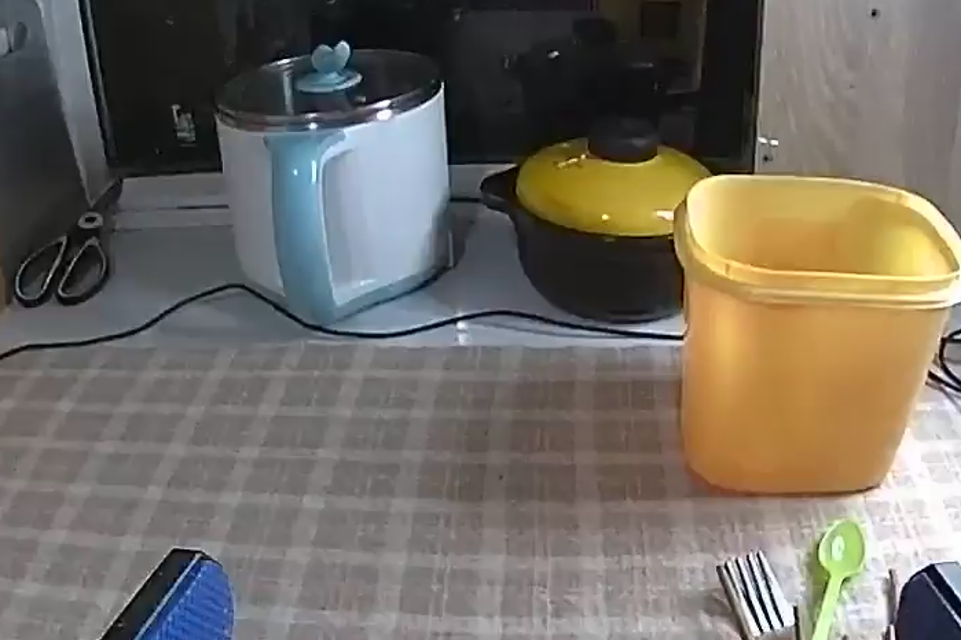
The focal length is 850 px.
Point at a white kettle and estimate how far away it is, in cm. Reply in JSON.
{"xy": [341, 191], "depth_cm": 54.0}
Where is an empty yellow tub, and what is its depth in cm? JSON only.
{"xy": [809, 328], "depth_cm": 37.7}
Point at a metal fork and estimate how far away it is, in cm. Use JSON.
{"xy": [760, 596], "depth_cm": 38.5}
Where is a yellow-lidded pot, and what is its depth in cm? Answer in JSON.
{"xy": [602, 216], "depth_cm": 54.8}
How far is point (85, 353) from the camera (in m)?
0.551
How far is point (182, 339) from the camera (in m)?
0.570
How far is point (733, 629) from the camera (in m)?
0.373
